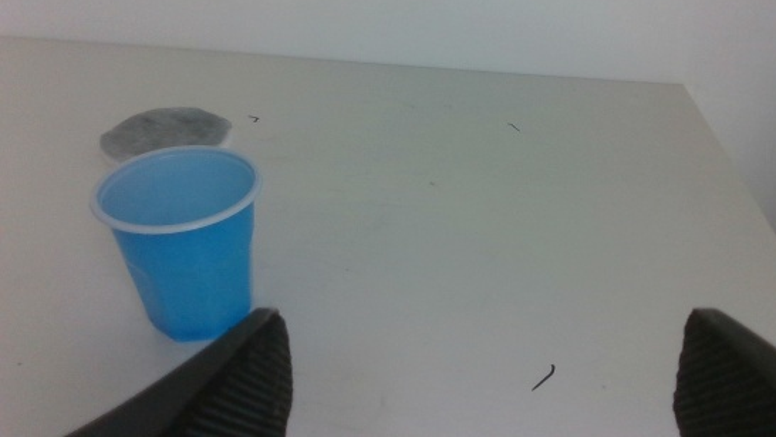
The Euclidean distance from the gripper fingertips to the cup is 19.6 cm.
